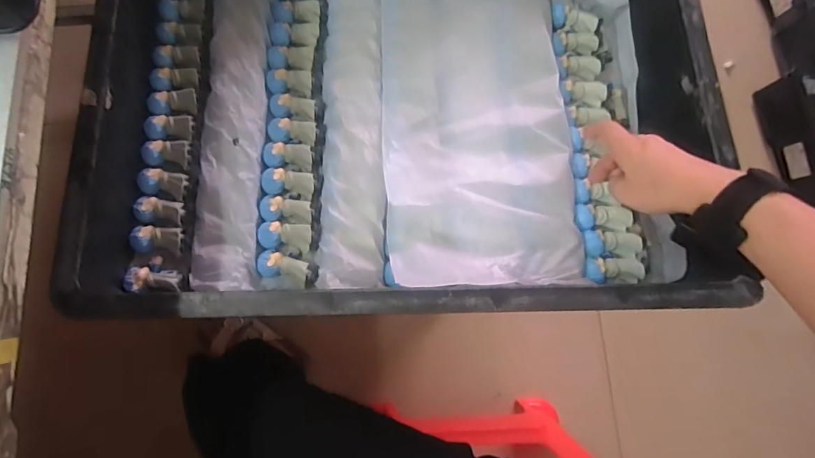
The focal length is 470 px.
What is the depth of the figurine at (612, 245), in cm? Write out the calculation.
Opposite edges: (583, 244), (643, 243)
Real size ≈ 6.1 cm
Size in pixels = √((643 - 583)² + (244 - 243)²) = 60 px
Depth = focal length · real size / size in pixels = 470 · 6.1 / 60 = 47.8 cm
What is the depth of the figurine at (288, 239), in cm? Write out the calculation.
Opposite edges: (256, 234), (312, 239)
Real size ≈ 5.6 cm
Size in pixels = √((312 - 256)² + (239 - 234)²) = 56 px
Depth = focal length · real size / size in pixels = 470 · 5.6 / 56 = 47.0 cm
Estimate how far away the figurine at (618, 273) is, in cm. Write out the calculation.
Opposite edges: (584, 271), (645, 271)
Real size ≈ 6.0 cm
Size in pixels = 645 - 584 = 61 px
Depth = focal length · real size / size in pixels = 470 · 6.0 / 61 = 46.2 cm
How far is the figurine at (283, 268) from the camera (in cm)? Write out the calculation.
Opposite edges: (256, 261), (316, 279)
Real size ≈ 6.2 cm
Size in pixels = √((316 - 256)² + (279 - 261)²) = 63 px
Depth = focal length · real size / size in pixels = 470 · 6.2 / 63 = 46.3 cm
